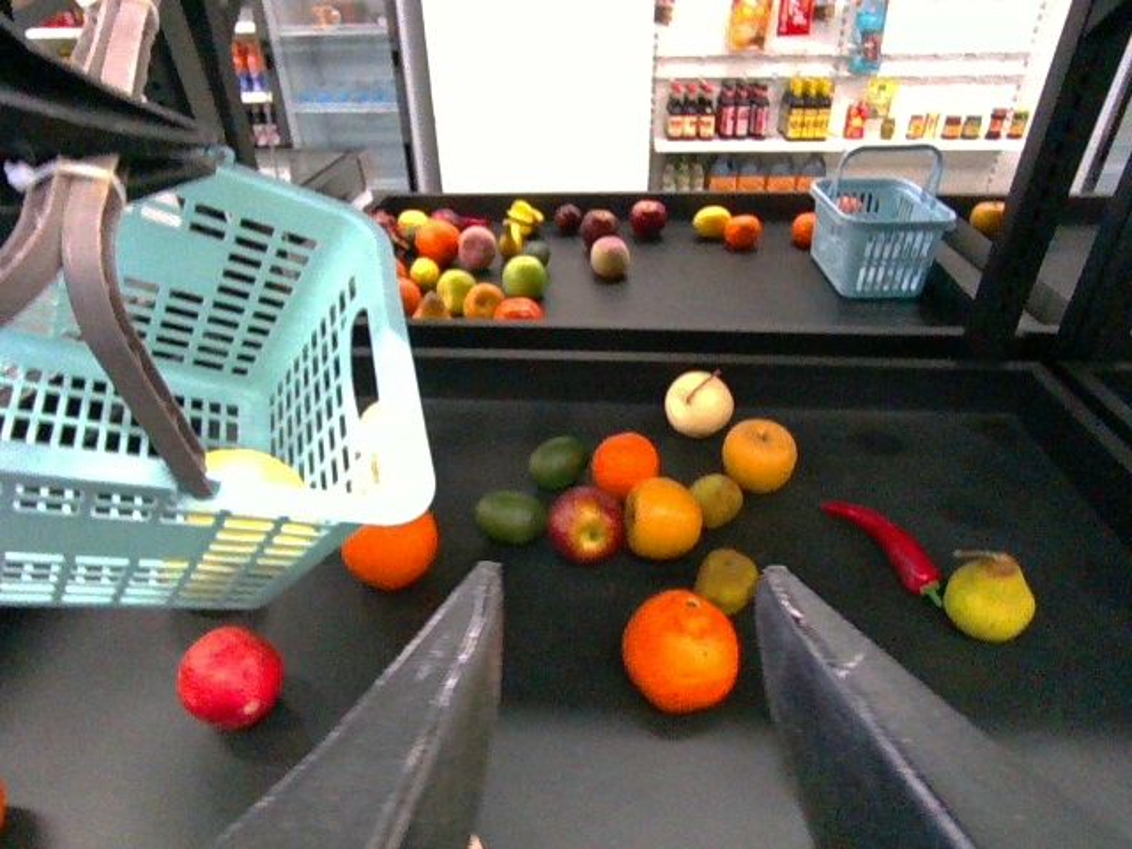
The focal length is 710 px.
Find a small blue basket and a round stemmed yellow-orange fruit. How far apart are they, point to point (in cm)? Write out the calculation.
Small blue basket: at (878, 225), depth ≈ 133.9 cm
Round stemmed yellow-orange fruit: at (761, 457), depth ≈ 83.5 cm
Difference in the image plane ≈ 56.1 cm
Depth difference = 133.9 - 83.5 = 50.4 cm
Straight-line distance = √(difference in the image plane² + depth difference²) = √(56.1² + 50.4²) = 75.4 cm
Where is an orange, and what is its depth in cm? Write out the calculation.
Pixel: (683, 648)
Opposite edges: (638, 608), (726, 697)
Apparent size = √((726 - 638)² + (697 - 608)²) = 125 px
Real size ≈ 10.1 cm
Distance = focal length · real size / apparent size = 710 · 10.1 / 125 = 57.4 cm
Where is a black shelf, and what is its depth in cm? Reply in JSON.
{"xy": [1009, 443], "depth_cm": 93.8}
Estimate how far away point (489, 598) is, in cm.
9.0
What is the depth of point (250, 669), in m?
0.572
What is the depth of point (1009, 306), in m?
1.004
